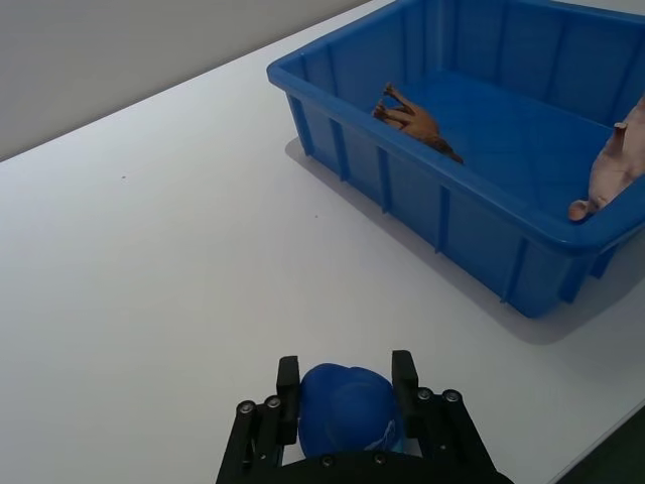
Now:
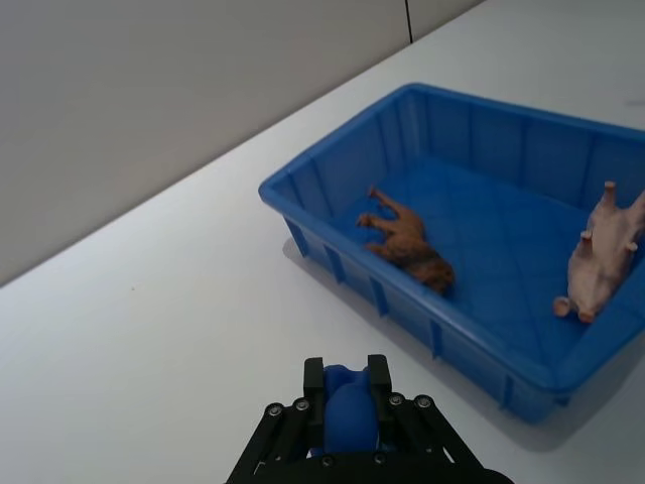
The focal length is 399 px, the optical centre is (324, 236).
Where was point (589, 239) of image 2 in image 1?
[622, 131]
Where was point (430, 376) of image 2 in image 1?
[430, 270]
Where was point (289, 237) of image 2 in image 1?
[293, 136]
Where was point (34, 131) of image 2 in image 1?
out of view
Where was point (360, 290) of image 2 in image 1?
[364, 186]
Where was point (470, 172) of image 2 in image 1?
[493, 88]
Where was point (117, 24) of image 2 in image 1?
out of view
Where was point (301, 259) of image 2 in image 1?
[304, 158]
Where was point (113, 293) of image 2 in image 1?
[103, 181]
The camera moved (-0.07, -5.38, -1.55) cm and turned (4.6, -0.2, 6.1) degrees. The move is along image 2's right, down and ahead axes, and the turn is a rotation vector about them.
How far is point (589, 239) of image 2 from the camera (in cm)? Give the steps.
Match in image 1: (622, 131)
Lens distortion: small
Corrected for the turn = (622, 131) rotated by (-4.6, 0.2, -6.1) degrees = (607, 134)
Disparity in y = 134 - 239 = -105 px
Pixels from centre = 134 - 236 = -102 px
Depth = (focal length * move down - pixels from centre * move ahead) / disparity = (399 * (-5.38) - (-102) * (-1.55)) / (-105) = (-2146.62 - 158.1) / (-105) = -2304.72 / (-105) = 21.9 cm
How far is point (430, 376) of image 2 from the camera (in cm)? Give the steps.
Match in image 1: (430, 270)
Lens distortion: small
Corrected for the turn = (430, 270) rotated by (-4.6, 0.2, -6.1) degrees = (437, 291)
Disparity in y = 291 - 376 = -85 px
Pixels from centre = 291 - 236 = 55 px
Depth = (focal length * move down - pixels from centre * move ahead) / disparity = (399 * (-5.38) - 55 * (-1.55)) / (-85) = (-2146.62 - (-85.25)) / (-85) = -2061.37 / (-85) = 24.3 cm
